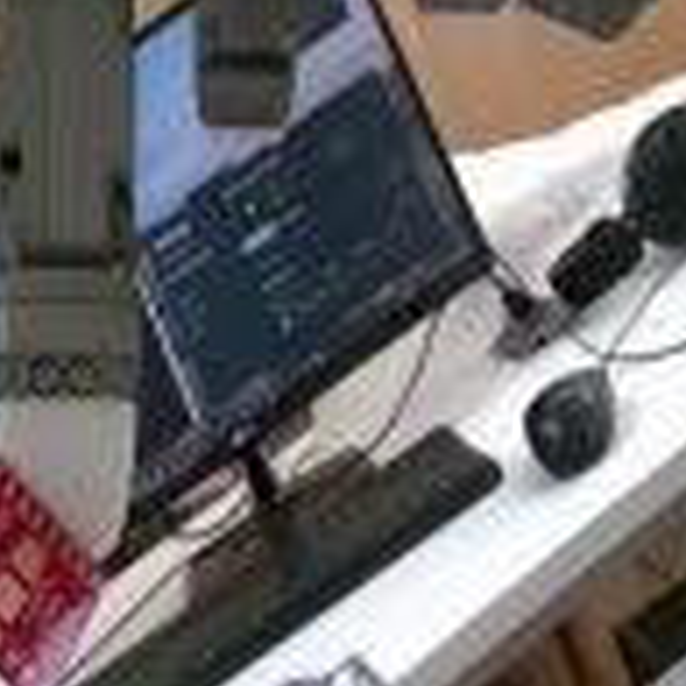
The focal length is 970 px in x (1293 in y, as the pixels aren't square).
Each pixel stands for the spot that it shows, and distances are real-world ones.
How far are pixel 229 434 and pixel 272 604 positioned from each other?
0.211 meters

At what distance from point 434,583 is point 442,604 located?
0.036 metres

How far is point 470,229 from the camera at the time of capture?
957mm

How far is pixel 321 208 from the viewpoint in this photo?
0.947m

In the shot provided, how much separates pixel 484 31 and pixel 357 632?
2229mm

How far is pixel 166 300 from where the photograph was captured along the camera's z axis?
928 millimetres

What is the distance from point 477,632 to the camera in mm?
578

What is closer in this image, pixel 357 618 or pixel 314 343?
pixel 357 618

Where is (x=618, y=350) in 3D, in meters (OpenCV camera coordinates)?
(0.226, 0.005, 0.846)

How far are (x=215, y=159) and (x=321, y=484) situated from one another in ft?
0.860

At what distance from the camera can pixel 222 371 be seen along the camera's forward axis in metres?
0.927

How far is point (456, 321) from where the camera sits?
1150 mm

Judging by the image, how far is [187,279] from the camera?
3.056 ft

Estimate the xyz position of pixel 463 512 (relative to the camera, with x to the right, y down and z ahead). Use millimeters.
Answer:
(85, 94, 727)

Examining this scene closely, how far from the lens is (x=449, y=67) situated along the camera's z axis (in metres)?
2.664

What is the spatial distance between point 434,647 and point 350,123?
1.596 ft

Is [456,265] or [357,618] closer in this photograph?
[357,618]

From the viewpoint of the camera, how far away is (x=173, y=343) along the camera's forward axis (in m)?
0.926

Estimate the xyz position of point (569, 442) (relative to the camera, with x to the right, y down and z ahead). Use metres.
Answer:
(0.147, 0.050, 0.668)

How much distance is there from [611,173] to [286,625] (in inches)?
23.03
